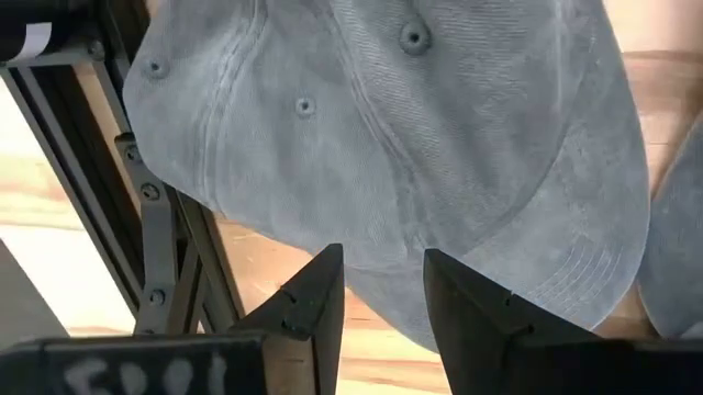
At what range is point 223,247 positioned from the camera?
204 mm

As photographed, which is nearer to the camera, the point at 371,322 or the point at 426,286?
the point at 426,286

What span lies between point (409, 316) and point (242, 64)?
137 mm

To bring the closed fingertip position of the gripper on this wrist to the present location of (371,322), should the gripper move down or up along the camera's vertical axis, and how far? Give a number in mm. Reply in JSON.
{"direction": "down", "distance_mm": 56}

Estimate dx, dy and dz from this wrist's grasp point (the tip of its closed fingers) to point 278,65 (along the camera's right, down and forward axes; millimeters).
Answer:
(-41, -74, 33)

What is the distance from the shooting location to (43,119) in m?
0.178

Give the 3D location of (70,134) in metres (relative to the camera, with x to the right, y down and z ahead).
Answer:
(-0.148, -0.035, 0.184)

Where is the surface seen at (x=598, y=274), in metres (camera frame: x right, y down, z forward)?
(0.123, 0.037, 0.177)

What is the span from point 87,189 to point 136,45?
3.64 inches

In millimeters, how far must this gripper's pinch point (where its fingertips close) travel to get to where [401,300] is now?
67

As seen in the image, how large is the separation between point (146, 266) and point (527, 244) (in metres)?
0.194

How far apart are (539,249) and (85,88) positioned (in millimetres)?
247

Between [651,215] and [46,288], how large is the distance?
40.0 centimetres

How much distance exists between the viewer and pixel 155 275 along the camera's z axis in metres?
0.188

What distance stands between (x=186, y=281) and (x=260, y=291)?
1.73 inches

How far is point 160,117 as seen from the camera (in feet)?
0.502

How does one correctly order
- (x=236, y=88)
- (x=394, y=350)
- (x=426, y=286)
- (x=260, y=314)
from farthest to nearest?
(x=394, y=350), (x=236, y=88), (x=426, y=286), (x=260, y=314)

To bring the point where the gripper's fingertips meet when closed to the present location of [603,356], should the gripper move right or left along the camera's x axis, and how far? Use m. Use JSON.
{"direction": "right", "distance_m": 0.018}

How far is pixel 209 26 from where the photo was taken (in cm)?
14.0

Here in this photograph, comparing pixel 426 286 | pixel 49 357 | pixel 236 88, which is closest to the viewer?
pixel 49 357

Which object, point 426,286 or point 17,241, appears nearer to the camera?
point 426,286

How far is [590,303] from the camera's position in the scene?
0.610 feet

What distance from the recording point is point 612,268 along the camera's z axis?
0.174 meters

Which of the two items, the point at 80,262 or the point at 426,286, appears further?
the point at 80,262

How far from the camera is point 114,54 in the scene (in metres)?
0.150

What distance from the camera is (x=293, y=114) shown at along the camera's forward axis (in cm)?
14.7

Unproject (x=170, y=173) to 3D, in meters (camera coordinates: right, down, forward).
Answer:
(-0.083, -0.012, 0.160)
